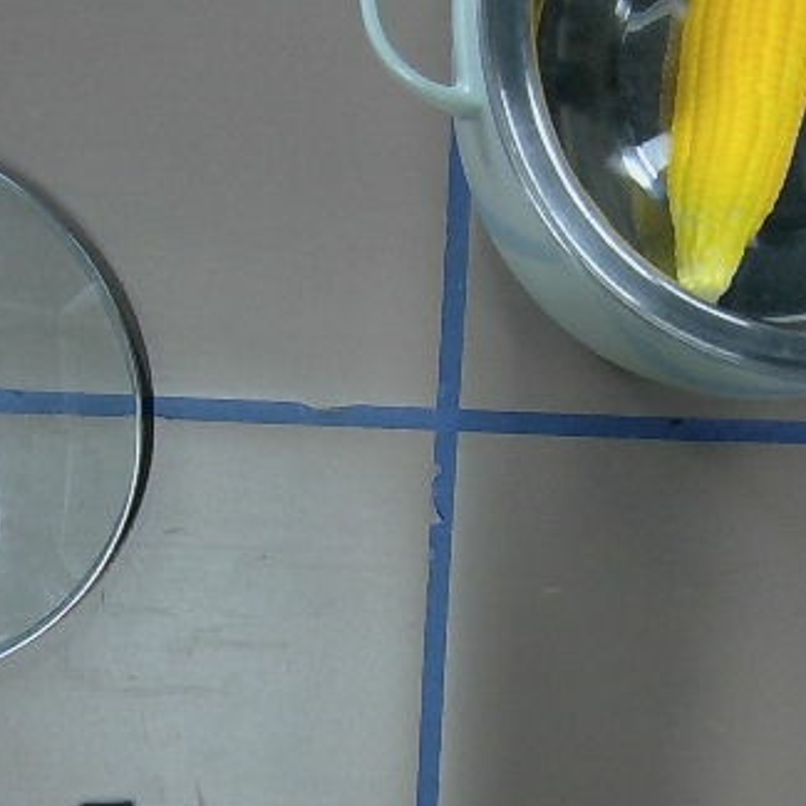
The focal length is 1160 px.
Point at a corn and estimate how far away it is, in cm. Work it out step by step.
Pixel: (742, 70)
Endpoints: (672, 109), (796, 134)
Span in the image = √((796 - 672)² + (134 - 109)²) = 126 px
Actual span ≈ 4.3 cm
Distance = focal length · actual span / span in the image = 1160 · 4.3 / 126 = 39.6 cm
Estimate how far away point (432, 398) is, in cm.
49.6
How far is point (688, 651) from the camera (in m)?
0.511
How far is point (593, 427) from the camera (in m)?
0.496
